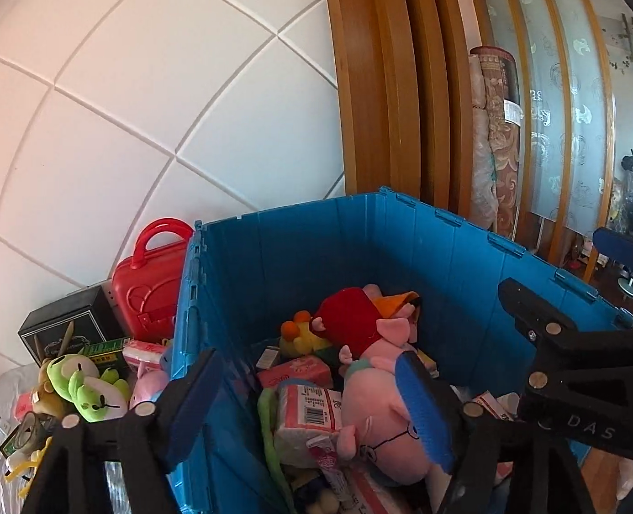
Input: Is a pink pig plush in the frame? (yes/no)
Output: yes
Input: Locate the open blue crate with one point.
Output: 444,261
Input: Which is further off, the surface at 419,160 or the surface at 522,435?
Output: the surface at 419,160
